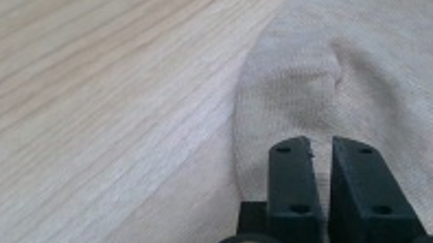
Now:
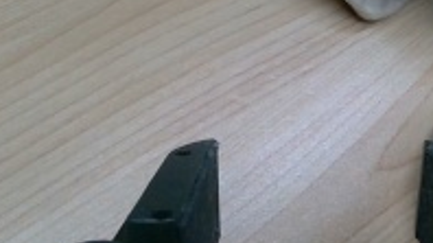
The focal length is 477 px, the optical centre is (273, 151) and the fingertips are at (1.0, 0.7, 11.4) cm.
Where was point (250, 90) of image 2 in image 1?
[60, 78]
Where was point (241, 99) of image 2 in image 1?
[45, 92]
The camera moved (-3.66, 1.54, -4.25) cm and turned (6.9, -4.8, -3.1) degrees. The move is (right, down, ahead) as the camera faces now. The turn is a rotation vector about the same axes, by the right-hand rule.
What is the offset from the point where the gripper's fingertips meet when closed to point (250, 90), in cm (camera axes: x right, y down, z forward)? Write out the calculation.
In image 1: (60, 78)
Lens distortion: small
Without the rotation = (60, 78) rotated by (-6.9, 4.8, 3.1) degrees = (111, 128)
Disparity in x = 111 - 250 = -139 px
Pixels from centre = 111 - 273 = -162 px
Depth = (focal length * move right - pixels from centre * move ahead) / disparity = (477 * (-3.66) - (-162) * (-4.25)) / (-139) = (-1745.82 - 688.5) / (-139) = -2434.32 / (-139) = 17.5 cm
Right of the camera = (x - centre x) * depth / focal length = (250 - 273) * 17.5 / 477 = -0.8 cm
Down from the camera = (y - centre y) * depth / focal length = (90 - 151) * 17.5 / 477 = -2.2 cm
Offset = (right, down, depth) - fingertips = (-0.8, -2.2, 17.5) - (1.0, 0.7, 11.4) = (-1.8, -2.9, 6.1) cm
If I closed now, would that point be between the fingertips? no
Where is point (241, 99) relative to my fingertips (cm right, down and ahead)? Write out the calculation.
In image 1: (45, 92)
Lens distortion: small
Without the rotation = (45, 92) rotated by (-6.9, 4.8, 3.1) degrees = (96, 140)
Disparity in x = 96 - 241 = -145 px
Pixels from centre = 96 - 273 = -177 px
Depth = (focal length * move right - pixels from centre * move ahead) / disparity = (477 * (-3.66) - (-177) * (-4.25)) / (-145) = (-1745.82 - 752.25) / (-145) = -2498.07 / (-145) = 17.2 cm
Right of the camera = (x - centre x) * depth / focal length = (241 - 273) * 17.2 / 477 = -1.2 cm
Down from the camera = (y - centre y) * depth / focal length = (99 - 151) * 17.2 / 477 = -1.9 cm
Offset = (right, down, depth) - fingertips = (-1.2, -1.9, 17.2) - (1.0, 0.7, 11.4) = (-2.2, -2.6, 5.8) cm
If I closed now, would that point be between the fingertips? no
